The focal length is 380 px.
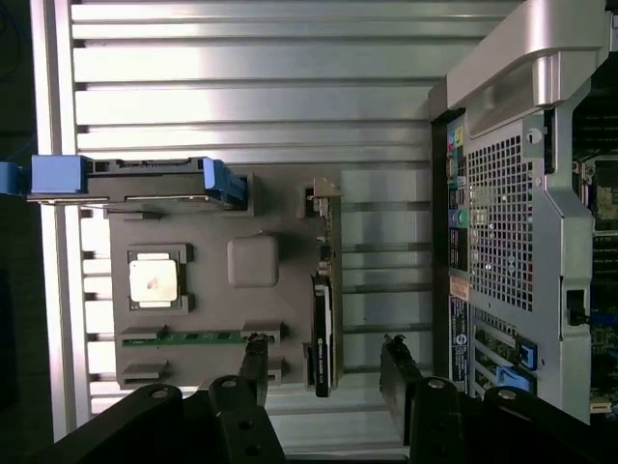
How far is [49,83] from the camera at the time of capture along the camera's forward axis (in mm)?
356

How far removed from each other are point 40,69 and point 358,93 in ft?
0.99

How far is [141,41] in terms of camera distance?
0.36 meters

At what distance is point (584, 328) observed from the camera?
205mm

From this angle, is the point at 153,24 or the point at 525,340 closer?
the point at 525,340

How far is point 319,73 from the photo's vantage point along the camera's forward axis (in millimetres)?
360

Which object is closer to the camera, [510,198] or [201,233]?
[510,198]

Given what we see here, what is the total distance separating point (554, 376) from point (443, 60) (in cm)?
29.0

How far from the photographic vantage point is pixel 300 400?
373mm

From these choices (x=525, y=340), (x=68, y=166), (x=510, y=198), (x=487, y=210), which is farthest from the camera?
(x=487, y=210)

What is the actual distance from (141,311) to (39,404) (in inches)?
47.72

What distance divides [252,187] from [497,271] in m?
0.20

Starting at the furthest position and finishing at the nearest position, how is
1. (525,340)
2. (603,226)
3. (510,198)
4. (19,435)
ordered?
(19,435) > (603,226) > (510,198) > (525,340)

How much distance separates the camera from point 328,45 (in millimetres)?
360

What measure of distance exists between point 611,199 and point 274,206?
0.32 m

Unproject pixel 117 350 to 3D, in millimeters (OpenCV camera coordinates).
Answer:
(-182, 108, 359)

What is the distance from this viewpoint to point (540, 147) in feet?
0.70

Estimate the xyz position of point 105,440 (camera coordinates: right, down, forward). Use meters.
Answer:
(-0.041, 0.042, 0.077)

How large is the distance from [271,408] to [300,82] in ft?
1.04

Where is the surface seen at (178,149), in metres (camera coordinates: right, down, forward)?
(-0.124, -0.083, 0.361)

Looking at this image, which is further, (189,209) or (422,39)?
(422,39)

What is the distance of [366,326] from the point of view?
37.2 centimetres

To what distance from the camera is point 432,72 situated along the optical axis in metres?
0.36
